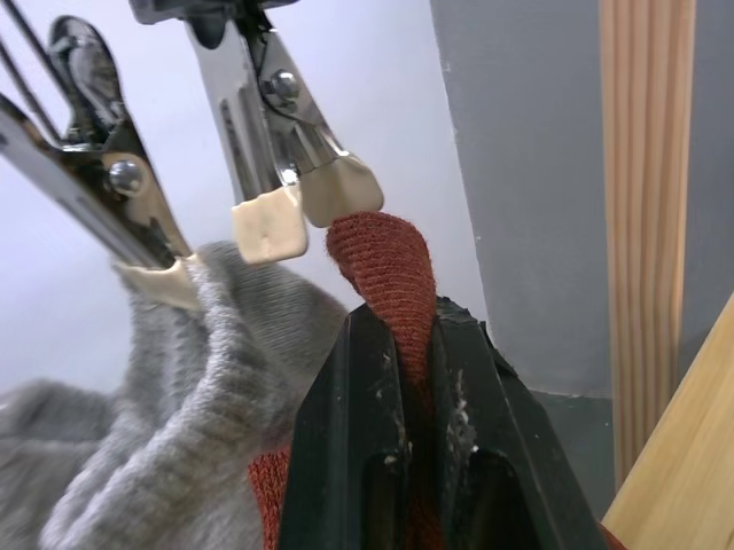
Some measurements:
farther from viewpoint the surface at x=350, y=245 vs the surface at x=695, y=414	The surface at x=695, y=414.
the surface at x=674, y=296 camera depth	33.7 cm.
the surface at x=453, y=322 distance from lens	7.9 cm.
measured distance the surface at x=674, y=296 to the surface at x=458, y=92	65.3 cm.
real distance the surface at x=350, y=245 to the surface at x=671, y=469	23.1 cm.
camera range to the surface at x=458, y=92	86.9 cm.
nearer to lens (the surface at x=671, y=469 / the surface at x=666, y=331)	The surface at x=671, y=469.
